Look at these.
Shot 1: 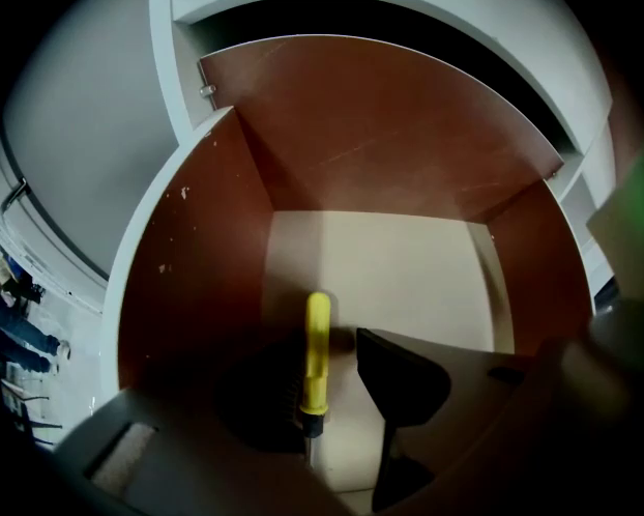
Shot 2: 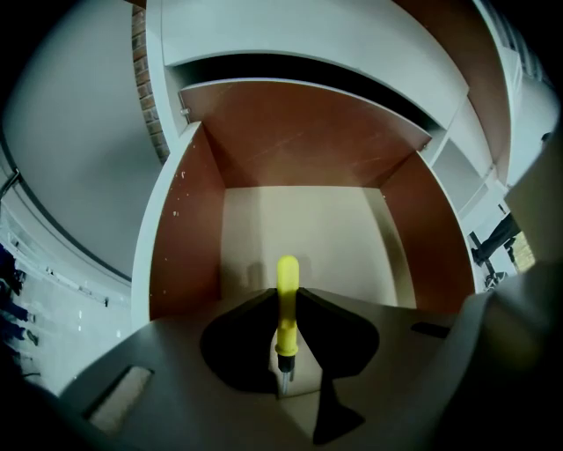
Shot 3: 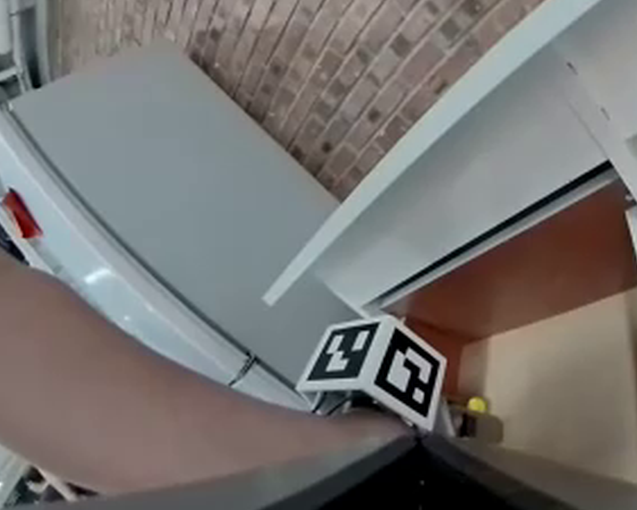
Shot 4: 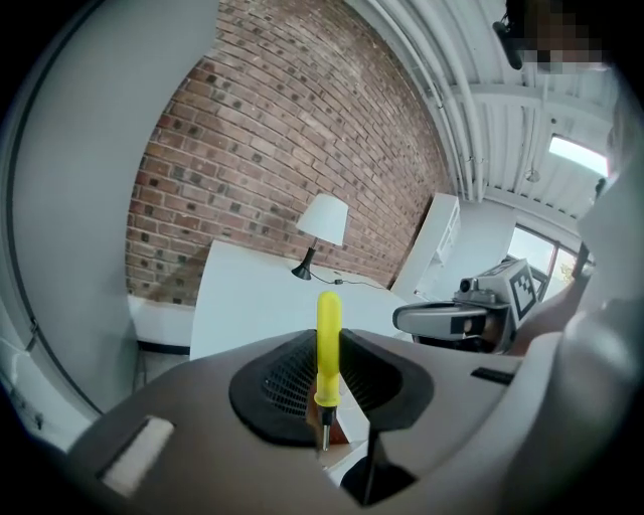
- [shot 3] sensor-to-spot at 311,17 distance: 0.767 metres.
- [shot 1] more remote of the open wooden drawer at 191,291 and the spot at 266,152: The spot at 266,152.
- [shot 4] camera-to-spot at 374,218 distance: 1.140 metres.
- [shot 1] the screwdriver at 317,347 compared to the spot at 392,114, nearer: The spot at 392,114.
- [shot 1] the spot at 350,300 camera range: 0.126 metres.
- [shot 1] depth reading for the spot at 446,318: 0.117 metres.
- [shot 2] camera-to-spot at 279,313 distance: 0.102 metres.
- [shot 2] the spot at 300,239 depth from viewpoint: 0.165 metres.
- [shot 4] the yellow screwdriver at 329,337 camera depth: 0.108 metres.
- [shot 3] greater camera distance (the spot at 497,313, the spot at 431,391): The spot at 497,313.
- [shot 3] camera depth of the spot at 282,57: 0.887 metres.
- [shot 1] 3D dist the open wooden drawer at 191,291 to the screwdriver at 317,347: 0.087 metres.
